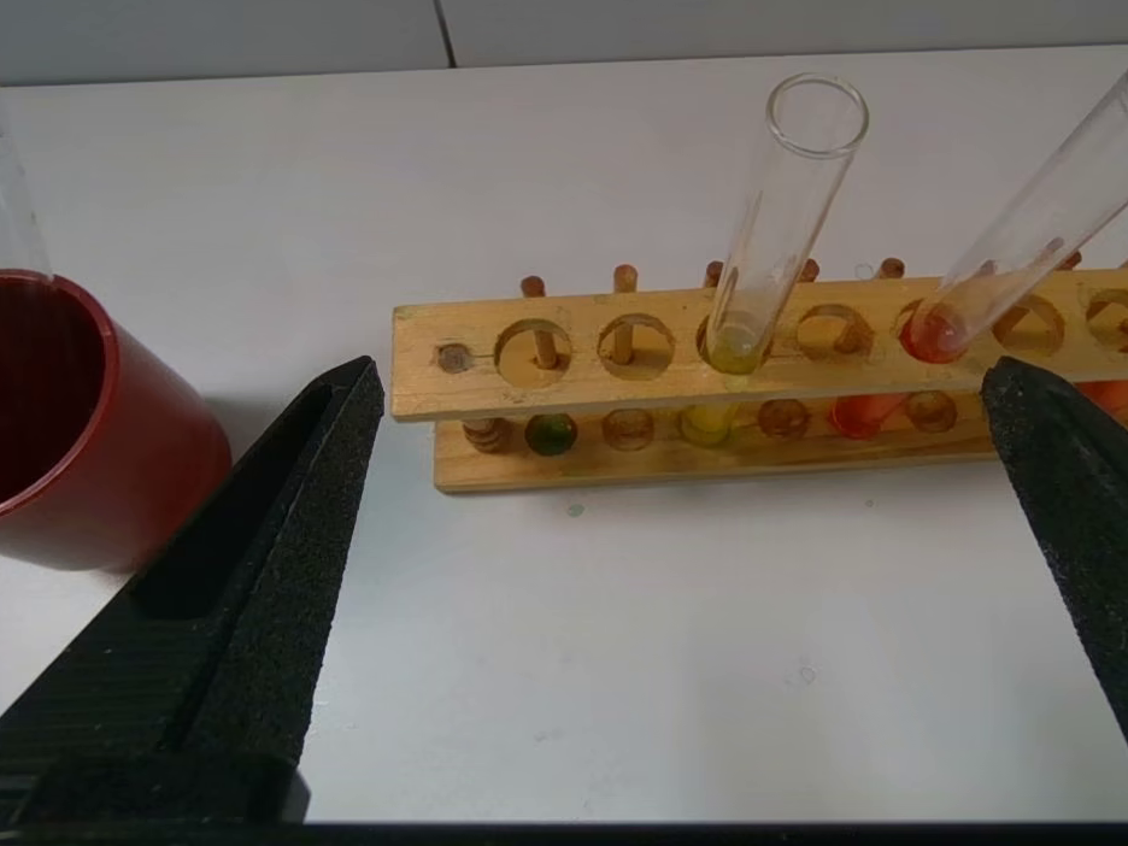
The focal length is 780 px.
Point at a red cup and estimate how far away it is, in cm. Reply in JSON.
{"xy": [84, 444], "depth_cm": 21.3}
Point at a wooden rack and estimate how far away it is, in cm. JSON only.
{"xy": [1097, 329], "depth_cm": 24.4}
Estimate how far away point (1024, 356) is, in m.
0.233
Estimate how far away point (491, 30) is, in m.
0.370
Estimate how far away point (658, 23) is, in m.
0.371
